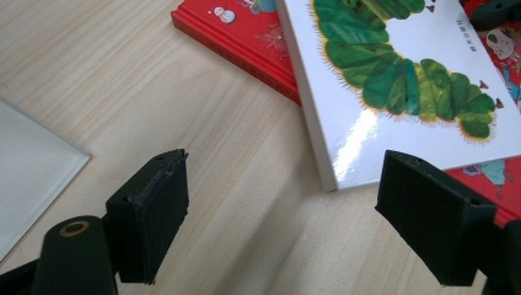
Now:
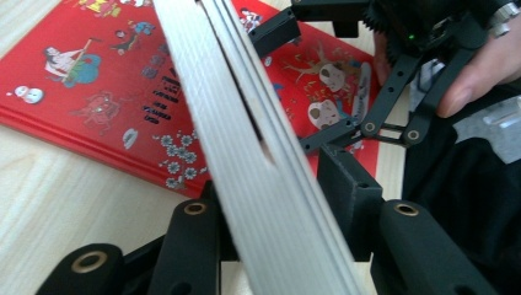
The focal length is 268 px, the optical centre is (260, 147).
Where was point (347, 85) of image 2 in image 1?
[516, 54]
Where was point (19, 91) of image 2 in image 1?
[216, 11]
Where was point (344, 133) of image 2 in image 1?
moved
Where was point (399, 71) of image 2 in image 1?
moved
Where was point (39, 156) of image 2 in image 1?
[224, 72]
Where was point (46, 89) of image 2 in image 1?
[237, 12]
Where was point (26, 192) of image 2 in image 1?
[213, 100]
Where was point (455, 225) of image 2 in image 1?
out of view
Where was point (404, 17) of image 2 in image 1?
out of view
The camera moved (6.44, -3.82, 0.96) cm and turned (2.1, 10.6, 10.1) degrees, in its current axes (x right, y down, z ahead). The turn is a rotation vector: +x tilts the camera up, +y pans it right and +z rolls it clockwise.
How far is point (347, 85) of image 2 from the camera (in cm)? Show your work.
In image 1: (516, 54)
Lens distortion: small
Corrected for the turn = (516, 54) rotated by (-2.1, -10.6, -10.1) degrees = (417, 43)
Shift in x = 417 - 347 = 70 px
Pixels from centre = 417 - 260 = 157 px
Depth = (focal length * move right - pixels from centre * move ahead) / shift = (268 * 6.44 - 157 * 0.96) / 70 = (1725.92 - 150.72) / 70 = 1575.2 / 70 = 22.5 cm
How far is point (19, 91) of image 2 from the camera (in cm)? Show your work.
In image 1: (216, 11)
Lens distortion: small
Corrected for the turn = (216, 11) rotated by (-2.1, -10.6, -10.1) degrees = (141, 30)
Shift in x = 141 - 19 = 122 px
Pixels from centre = 141 - 260 = -119 px
Depth = (focal length * move right - pixels from centre * move ahead) / shift = (268 * 6.44 - (-119) * 0.96) / 122 = (1725.92 - (-114.24)) / 122 = 1840.16 / 122 = 15.1 cm
